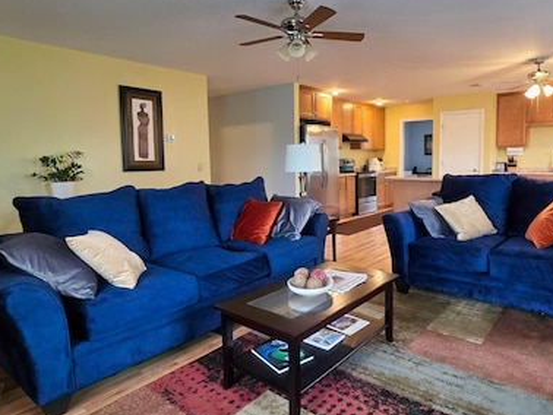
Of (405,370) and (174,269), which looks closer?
(405,370)

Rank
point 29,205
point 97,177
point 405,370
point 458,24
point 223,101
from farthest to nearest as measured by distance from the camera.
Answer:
point 223,101
point 97,177
point 458,24
point 29,205
point 405,370

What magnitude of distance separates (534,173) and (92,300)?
6.26 m

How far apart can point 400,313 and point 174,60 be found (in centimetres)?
372

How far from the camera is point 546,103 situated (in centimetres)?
581

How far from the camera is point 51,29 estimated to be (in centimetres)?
354

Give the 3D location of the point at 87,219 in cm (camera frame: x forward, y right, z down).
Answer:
(264, -121, 7)

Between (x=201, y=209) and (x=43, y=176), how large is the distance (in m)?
1.99

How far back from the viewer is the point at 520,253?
2.69 meters

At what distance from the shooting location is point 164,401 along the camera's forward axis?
2.02 meters

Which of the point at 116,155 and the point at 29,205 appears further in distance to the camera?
the point at 116,155

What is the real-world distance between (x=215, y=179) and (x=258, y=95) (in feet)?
6.47

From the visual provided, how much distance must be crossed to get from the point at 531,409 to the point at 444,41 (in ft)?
10.6

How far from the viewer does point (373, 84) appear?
5729 mm

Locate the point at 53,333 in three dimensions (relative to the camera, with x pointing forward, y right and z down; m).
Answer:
(1.89, -1.00, 0.57)

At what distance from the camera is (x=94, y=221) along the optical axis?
2.67 metres

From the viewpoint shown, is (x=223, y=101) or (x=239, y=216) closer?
(x=239, y=216)

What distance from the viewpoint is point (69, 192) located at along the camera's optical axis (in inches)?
161

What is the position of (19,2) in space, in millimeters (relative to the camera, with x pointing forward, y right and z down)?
(2929, -1841, -1505)

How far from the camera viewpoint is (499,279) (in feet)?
9.09

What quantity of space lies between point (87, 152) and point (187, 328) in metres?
2.80

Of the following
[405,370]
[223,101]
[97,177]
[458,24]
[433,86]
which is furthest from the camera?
[223,101]

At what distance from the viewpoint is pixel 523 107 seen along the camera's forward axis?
6.02 meters
